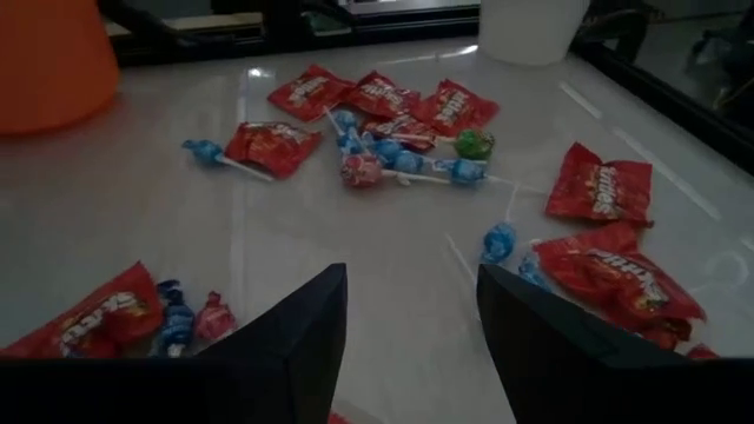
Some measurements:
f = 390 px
closest to end effector among the green sweet and the small orange bucket at x=59, y=68	green sweet
the red packet at x=603, y=190 sideways correction (metres)	0.158 to the right
side offset the white bucket at x=527, y=27 (metres)	0.158 to the right
gripper line to the white bucket at x=527, y=27, vertical (wrist cam) (metres)	0.103 up
